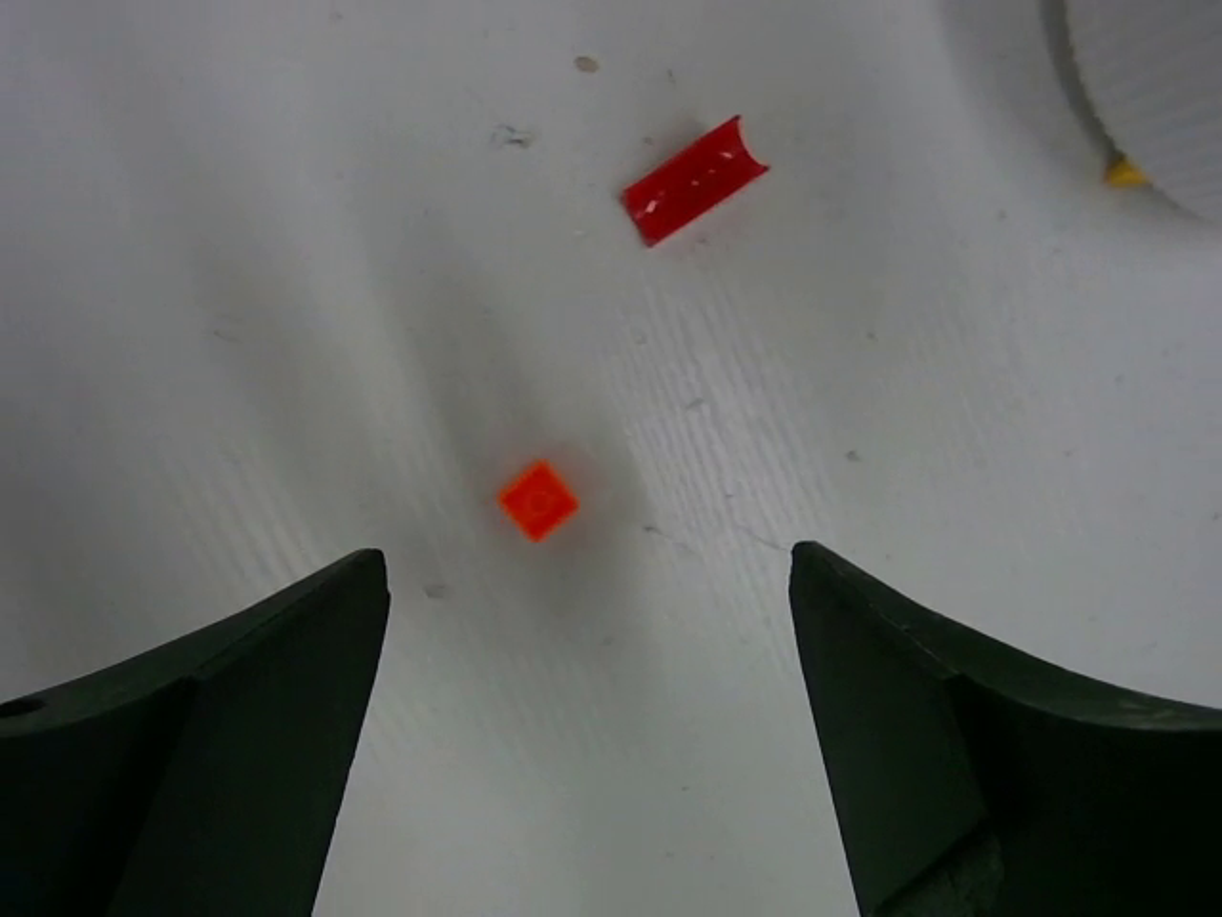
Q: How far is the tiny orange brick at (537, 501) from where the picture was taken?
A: around 20.0 cm
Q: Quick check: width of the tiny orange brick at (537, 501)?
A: around 1.6 cm
